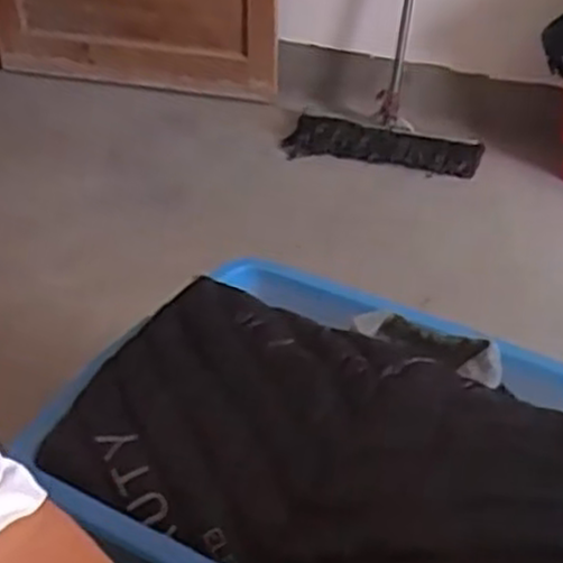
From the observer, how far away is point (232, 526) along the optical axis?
2.453 ft

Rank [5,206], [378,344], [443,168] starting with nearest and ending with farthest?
1. [378,344]
2. [5,206]
3. [443,168]

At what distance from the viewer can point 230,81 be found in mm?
2358

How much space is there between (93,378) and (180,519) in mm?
193

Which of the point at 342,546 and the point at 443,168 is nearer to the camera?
the point at 342,546

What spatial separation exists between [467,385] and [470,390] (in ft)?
0.035

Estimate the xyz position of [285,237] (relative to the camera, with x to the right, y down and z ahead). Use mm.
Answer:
(10, -105, 2003)

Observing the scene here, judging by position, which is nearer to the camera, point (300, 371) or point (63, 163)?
point (300, 371)

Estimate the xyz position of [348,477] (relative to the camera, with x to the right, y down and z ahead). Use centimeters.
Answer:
(6.2, 18.1, 76.0)

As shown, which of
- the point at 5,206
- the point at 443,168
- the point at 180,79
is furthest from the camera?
the point at 180,79

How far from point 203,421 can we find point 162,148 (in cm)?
133.7

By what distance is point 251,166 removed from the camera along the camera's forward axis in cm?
208.1

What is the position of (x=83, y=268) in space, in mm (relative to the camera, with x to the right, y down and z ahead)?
(-394, -24, 1699)

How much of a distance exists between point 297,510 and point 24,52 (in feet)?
6.417

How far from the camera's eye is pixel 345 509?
2.435ft

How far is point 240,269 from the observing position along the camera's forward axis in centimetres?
107.7

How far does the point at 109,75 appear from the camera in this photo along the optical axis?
235.1cm

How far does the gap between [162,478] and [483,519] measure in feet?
0.990

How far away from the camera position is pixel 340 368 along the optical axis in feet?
2.881

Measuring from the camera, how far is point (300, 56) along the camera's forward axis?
7.768ft

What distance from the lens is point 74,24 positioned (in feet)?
7.592

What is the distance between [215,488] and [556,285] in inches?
50.59
